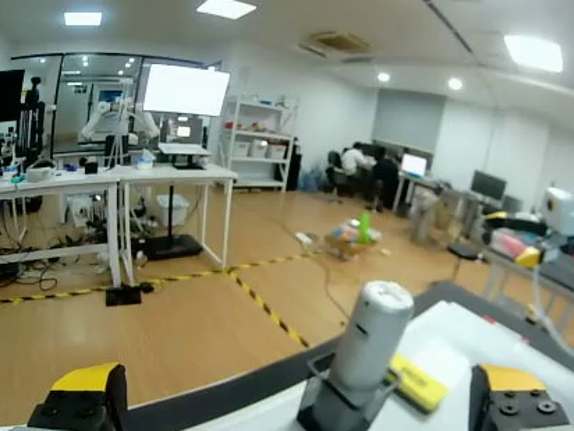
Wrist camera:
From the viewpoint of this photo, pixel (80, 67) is 3.93 meters away.
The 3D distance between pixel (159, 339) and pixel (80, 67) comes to 5.30 meters.
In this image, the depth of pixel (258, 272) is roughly 2.27 meters.
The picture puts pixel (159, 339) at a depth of 1.36 meters.
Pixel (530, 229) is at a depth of 0.40 meters.
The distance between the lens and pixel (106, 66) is 4.22 meters.
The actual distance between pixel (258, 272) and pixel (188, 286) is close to 0.58 meters.
